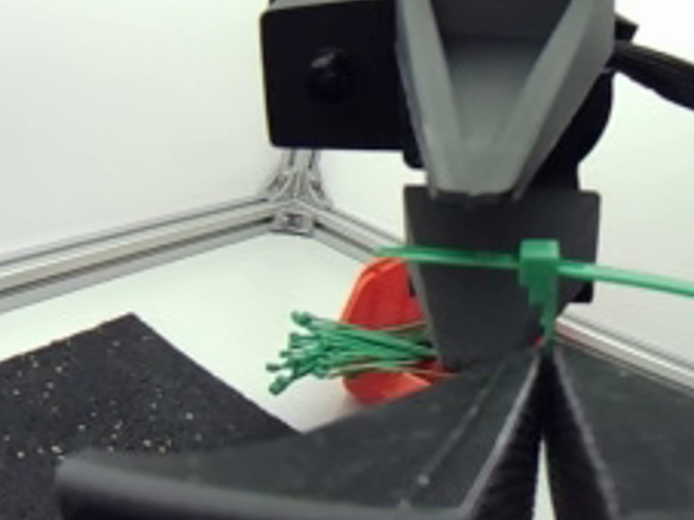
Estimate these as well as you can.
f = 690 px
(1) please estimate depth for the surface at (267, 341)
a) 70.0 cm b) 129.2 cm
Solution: a) 70.0 cm
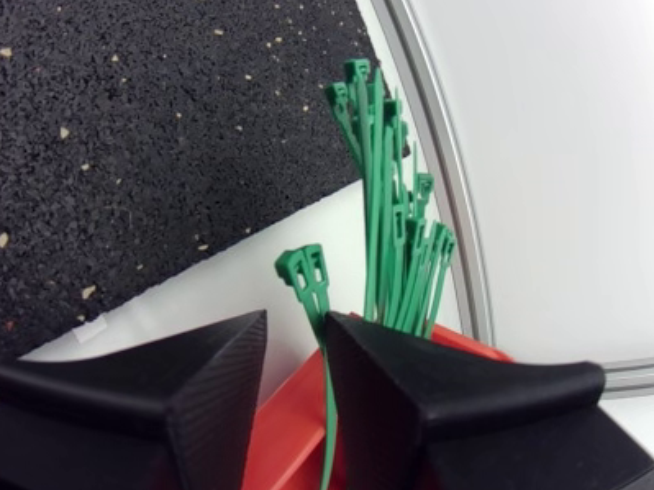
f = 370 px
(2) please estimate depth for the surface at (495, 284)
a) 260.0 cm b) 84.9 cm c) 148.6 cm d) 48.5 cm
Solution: d) 48.5 cm
